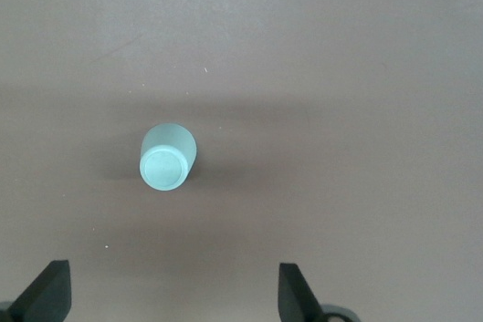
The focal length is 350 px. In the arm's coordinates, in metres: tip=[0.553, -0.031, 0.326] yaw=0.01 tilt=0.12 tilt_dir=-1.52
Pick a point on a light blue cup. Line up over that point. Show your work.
Light blue cup: at (169, 146)
Where the gripper would land: (189, 132)
Gap right in the picture ~ -0.022 m
Gap up in the picture ~ -0.002 m
Picture right, in the arm's axes = (cos(yaw), sin(yaw)) = (cos(0.01), sin(0.01)) = (1.000, 0.010)
Picture up, in the arm's axes = (-sin(yaw), cos(yaw)) = (-0.010, 1.000)
Move = gap right * picture right + gap up * picture up = -0.022 * (1.000, 0.010) + (-0.002) * (-0.010, 1.000) = (-0.022, -0.002) m
Goal = tip + move = (0.553, -0.031) + (-0.022, -0.002) = (0.531, -0.033) m
Length of the move = sqrt((-0.022)**2 + (-0.002)**2) = 0.022 m
Lined up already (within 0.02 m)? 0.022 >= 0.02, so no
